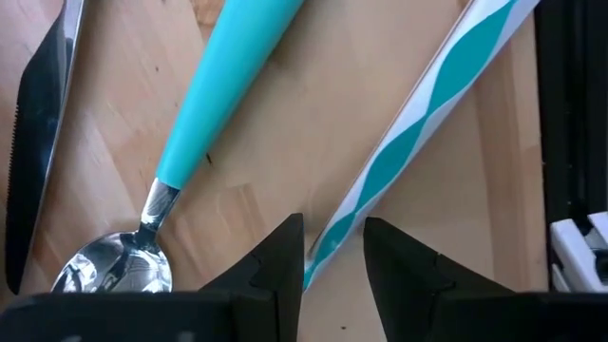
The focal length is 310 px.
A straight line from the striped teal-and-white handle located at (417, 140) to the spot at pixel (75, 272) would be 5.3 inches long.
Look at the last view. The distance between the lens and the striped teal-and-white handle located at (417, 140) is 3.7 inches.
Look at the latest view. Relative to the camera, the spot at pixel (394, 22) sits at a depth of 4.0 inches.
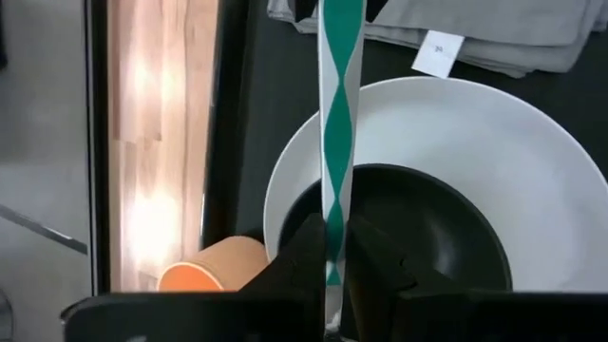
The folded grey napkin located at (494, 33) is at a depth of 8.5 inches.
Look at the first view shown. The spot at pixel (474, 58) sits 3.4 inches from the camera.
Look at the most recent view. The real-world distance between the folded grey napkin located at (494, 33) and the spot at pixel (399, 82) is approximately 2.8 inches.
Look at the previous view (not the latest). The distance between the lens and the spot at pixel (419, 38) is 4.1 inches.
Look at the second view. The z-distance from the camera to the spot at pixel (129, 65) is 14.9 inches.
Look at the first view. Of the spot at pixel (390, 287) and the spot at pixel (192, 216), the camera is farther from the spot at pixel (192, 216).
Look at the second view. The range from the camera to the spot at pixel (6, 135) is 72.8 inches.
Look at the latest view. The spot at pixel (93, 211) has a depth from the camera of 16.4 inches.
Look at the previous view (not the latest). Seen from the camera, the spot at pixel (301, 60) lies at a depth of 4.2 inches.
